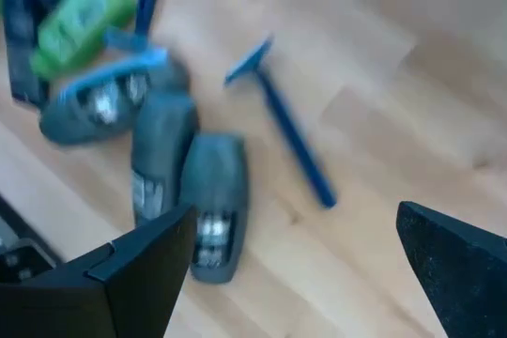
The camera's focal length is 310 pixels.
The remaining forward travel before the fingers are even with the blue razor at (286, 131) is 0.105 meters.
